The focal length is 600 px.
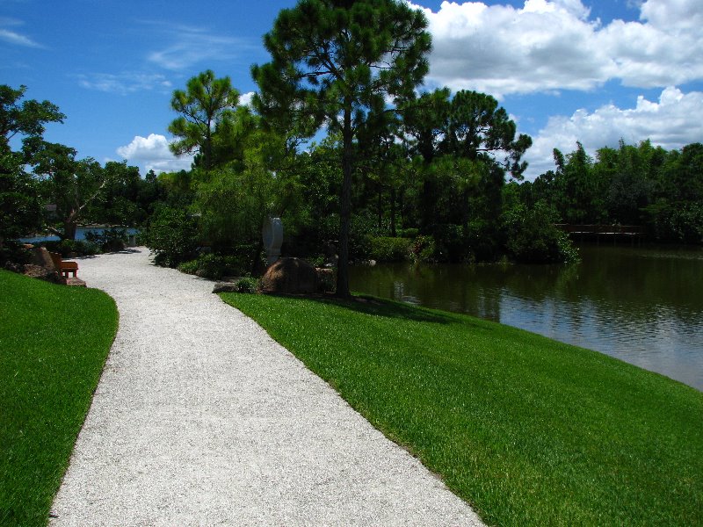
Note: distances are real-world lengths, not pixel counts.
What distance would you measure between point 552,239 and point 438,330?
3073cm

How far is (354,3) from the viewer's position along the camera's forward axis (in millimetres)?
15742

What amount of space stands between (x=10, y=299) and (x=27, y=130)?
20.1 metres

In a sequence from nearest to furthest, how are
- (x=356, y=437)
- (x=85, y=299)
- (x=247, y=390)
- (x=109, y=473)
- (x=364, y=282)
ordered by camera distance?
(x=109, y=473) → (x=356, y=437) → (x=247, y=390) → (x=85, y=299) → (x=364, y=282)

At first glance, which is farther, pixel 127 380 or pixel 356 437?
pixel 127 380

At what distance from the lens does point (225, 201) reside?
20.6 m

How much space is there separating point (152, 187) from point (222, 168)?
4015 centimetres

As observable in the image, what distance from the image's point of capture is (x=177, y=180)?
30.3m

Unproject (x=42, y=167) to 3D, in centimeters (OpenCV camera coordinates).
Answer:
(-1445, -450, 2825)

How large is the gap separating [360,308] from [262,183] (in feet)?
24.5

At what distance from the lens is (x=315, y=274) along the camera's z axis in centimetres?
1689

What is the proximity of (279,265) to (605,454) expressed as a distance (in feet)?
35.7

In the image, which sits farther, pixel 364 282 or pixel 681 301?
pixel 364 282

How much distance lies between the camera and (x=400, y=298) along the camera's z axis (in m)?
23.8

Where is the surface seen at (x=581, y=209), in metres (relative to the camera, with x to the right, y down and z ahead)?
(25.90, -6.09, 68.06)

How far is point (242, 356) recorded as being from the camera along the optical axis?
8.91m

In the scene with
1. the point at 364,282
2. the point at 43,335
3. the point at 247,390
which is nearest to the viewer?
the point at 247,390

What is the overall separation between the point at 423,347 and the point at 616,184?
65.9 metres

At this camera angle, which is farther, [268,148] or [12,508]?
[268,148]

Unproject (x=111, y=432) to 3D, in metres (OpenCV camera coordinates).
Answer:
(-2.34, 1.65, 5.88)

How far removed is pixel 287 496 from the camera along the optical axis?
4773 millimetres

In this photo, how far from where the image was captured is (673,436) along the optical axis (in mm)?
8297

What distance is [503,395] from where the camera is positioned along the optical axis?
8312 millimetres
